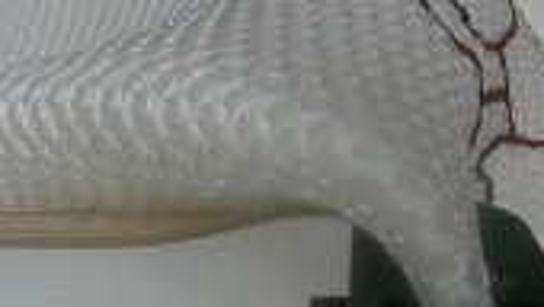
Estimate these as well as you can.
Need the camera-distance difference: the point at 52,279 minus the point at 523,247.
The gap is 14.1 cm.
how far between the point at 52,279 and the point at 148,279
The distance is about 3.0 cm.
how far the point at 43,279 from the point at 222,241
About 5.8 cm.
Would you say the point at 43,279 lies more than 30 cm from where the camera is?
No
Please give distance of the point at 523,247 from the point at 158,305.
Estimated: 15.9 cm.
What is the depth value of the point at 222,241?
I'd say 23.9 cm.
